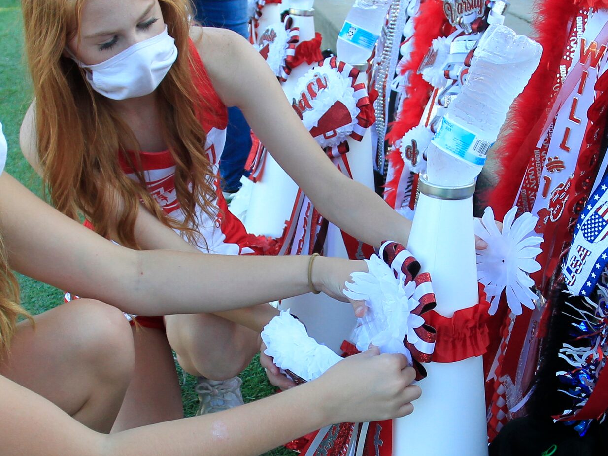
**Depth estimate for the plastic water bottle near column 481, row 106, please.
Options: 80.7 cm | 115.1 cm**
115.1 cm

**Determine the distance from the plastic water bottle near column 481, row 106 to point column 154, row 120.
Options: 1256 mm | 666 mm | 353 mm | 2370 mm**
666 mm

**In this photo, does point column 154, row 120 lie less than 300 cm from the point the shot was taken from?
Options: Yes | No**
Yes

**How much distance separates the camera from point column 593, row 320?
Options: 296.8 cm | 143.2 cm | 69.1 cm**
143.2 cm

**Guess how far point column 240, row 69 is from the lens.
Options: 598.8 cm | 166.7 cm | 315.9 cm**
166.7 cm

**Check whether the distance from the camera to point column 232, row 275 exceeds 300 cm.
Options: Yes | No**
No

